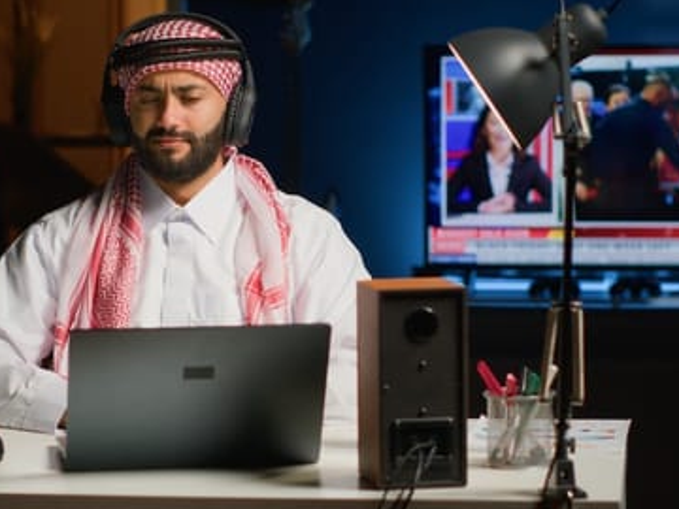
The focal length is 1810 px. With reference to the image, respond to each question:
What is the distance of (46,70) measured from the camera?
26.9ft

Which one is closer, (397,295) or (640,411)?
(397,295)

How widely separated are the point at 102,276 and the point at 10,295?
17 cm

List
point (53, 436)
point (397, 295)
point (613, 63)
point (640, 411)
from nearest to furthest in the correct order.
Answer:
1. point (397, 295)
2. point (53, 436)
3. point (640, 411)
4. point (613, 63)

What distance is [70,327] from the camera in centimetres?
329

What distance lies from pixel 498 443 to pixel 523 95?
49 centimetres

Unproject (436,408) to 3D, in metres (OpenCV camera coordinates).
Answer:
(0.13, 0.21, 2.44)

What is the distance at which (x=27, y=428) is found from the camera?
2906mm

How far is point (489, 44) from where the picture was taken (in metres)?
2.53

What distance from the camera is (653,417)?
4.03 metres

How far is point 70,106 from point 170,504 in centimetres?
603

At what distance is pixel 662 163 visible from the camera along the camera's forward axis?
6.48 m

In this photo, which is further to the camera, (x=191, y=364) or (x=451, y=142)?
(x=451, y=142)

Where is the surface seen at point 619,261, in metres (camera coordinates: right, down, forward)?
(1.00, 0.02, 6.50)

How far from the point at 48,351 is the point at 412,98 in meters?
3.53

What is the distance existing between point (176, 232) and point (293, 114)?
3.16 meters

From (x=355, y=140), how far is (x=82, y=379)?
4.28m

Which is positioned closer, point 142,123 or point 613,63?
point 142,123

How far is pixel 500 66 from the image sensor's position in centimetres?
252

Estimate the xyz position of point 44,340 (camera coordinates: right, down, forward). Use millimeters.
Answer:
(-540, 157, 3295)

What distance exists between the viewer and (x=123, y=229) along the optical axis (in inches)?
133

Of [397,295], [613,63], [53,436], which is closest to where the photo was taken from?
[397,295]

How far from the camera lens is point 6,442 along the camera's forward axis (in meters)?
2.79
